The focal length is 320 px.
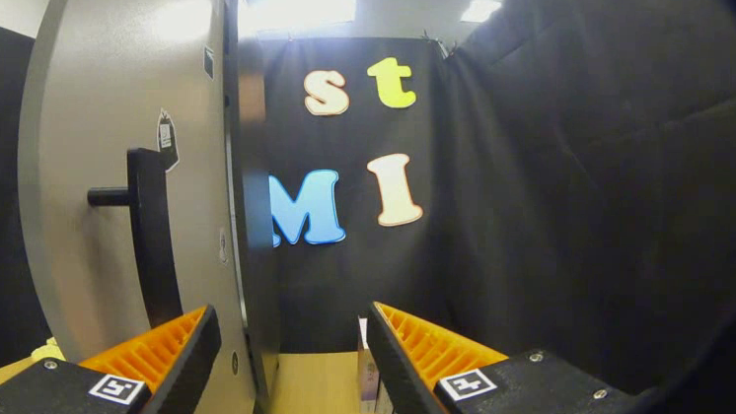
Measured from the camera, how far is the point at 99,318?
0.342ft

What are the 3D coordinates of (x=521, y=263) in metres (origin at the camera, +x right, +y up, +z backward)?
(0.480, -0.206, -0.884)

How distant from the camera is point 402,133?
1171 mm

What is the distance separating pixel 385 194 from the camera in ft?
3.612

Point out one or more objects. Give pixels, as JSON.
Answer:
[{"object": "cabinet door", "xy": [120, 180]}, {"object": "door handle", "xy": [150, 240]}]

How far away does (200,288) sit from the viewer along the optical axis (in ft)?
0.875

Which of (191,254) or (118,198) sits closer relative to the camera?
(118,198)

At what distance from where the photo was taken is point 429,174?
45.16 inches

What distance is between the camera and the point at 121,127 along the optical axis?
13.9 centimetres

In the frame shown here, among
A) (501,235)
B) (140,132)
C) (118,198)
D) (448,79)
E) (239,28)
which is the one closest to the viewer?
(118,198)

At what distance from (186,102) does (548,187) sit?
89.6cm

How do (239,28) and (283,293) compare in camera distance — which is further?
(283,293)

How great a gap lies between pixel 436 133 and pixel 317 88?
20.33 inches

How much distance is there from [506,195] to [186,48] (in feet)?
3.186

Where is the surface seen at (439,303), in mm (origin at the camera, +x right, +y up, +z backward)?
(271, -390, -1078)

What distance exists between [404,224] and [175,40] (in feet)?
3.161

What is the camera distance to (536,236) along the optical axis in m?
0.848

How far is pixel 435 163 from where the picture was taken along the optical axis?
3.811ft
